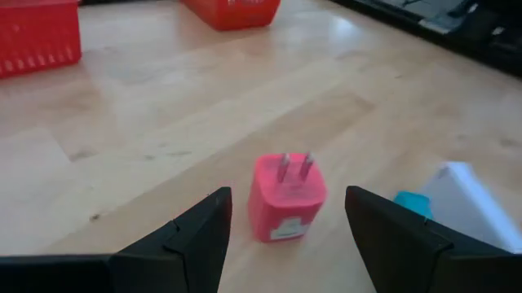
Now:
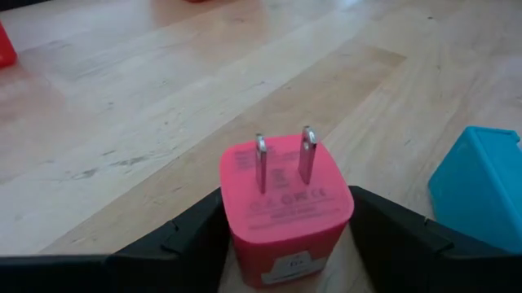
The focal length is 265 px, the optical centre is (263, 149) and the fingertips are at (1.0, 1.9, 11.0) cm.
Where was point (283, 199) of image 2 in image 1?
[290, 187]
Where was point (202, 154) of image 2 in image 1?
[228, 155]
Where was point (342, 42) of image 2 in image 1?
[332, 86]
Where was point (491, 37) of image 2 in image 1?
[439, 99]
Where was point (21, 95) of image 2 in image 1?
[87, 91]
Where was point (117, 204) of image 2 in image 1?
[170, 182]
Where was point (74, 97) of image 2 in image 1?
[128, 99]
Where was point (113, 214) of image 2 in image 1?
[168, 188]
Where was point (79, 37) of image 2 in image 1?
[127, 46]
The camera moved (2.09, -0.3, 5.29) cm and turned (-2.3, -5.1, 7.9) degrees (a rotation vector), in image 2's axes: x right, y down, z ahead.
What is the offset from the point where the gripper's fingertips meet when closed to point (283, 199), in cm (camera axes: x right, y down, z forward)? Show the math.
Match in image 1: (290, 187)
Lens distortion: small
With the camera's turn undone = (290, 187) rotated by (2.3, 5.1, -7.9) degrees = (318, 171)
Parallax in x = 318 - 283 = 35 px
Pixels from centre = 318 - 263 = 55 px
Depth = (focal length * move right - pixels from centre * move ahead) / parallax = (265 * 2.09 - 55 * 5.29) / 35 = (553.85 - 290.95) / 35 = 262.9 / 35 = 7.5 cm
Right of the camera = (x - centre x) * depth / focal length = (283 - 263) * 7.5 / 265 = 0.6 cm
Down from the camera = (y - centre y) * depth / focal length = (199 - 149) * 7.5 / 265 = 1.4 cm
Offset = (right, down, depth) - fingertips = (0.6, 1.4, 7.5) - (1.0, 1.9, 11.0) = (-0.4, -0.5, -3.5) cm
Between the fingers? maybe
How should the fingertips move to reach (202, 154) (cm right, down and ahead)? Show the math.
Match in image 1: (228, 155)
Lens distortion: small
With the camera's turn undone = (228, 155) rotated by (2.3, 5.1, -7.9) degrees = (252, 147)
Parallax in x = 252 - 202 = 50 px
Pixels from centre = 252 - 263 = -11 px
Depth = (focal length * move right - pixels from centre * move ahead) / parallax = (265 * 2.09 - (-11) * 5.29) / 50 = (553.85 - (-58.19)) / 50 = 612.04 / 50 = 12.2 cm
Right of the camera = (x - centre x) * depth / focal length = (202 - 263) * 12.2 / 265 = -2.8 cm
Down from the camera = (y - centre y) * depth / focal length = (154 - 149) * 12.2 / 265 = 0.2 cm
Offset = (right, down, depth) - fingertips = (-2.8, 0.2, 12.2) - (1.0, 1.9, 11.0) = (-3.8, -1.7, 1.2) cm
Between the fingers? no
